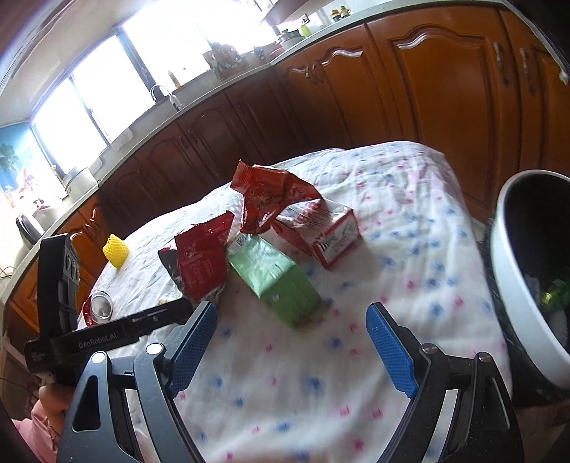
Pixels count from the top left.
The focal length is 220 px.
Quick one: how much further out is point (366,101) than point (397,90)?
It's 172 millimeters deeper.
What's the distance from my viewpoint to point (445,214)?
152 millimeters, roughly.
how far between point (409,177) and point (397,90)
Close to 591 millimeters.
